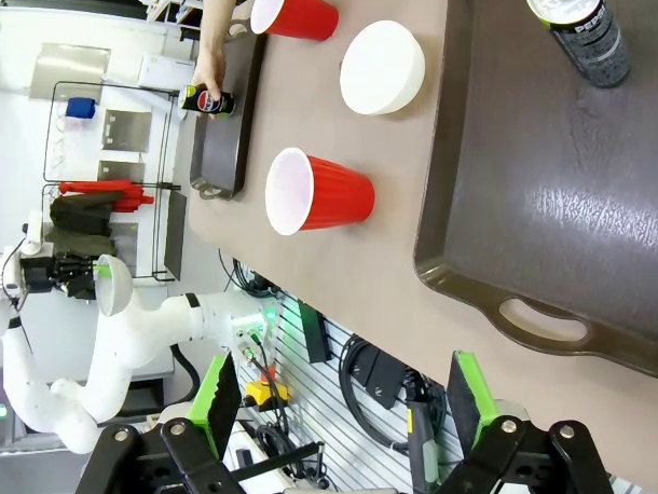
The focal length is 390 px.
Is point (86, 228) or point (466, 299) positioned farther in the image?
point (86, 228)

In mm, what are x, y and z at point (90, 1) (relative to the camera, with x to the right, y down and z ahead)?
(-2198, -2248, 2600)

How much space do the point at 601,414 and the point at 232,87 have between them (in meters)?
0.834

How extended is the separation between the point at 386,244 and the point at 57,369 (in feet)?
15.320

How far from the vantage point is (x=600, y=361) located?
0.261 metres

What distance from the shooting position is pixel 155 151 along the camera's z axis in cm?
353.0

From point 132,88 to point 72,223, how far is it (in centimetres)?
141.0

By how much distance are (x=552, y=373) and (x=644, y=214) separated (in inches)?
6.25

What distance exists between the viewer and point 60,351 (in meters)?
3.568

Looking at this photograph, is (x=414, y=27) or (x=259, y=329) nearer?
(x=414, y=27)

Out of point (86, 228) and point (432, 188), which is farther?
point (86, 228)

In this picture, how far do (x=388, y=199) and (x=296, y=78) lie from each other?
0.984 feet

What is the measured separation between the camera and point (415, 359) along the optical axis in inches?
16.70

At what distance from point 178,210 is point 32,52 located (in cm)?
220.9

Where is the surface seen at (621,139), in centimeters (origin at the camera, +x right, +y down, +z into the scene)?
(23.2, -8.7, 24.2)

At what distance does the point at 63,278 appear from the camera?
0.607 meters

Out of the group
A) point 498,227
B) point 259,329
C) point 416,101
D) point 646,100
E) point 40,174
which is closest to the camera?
point 646,100

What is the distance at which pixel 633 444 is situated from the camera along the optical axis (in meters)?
0.224

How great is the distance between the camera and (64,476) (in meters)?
2.492

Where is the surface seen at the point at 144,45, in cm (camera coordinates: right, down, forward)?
(-175.2, -189.9, 307.7)

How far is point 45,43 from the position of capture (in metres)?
2.514

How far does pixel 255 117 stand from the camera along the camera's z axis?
2.360 ft

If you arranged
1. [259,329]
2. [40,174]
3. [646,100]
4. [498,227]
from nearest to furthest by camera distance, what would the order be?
1. [646,100]
2. [498,227]
3. [259,329]
4. [40,174]
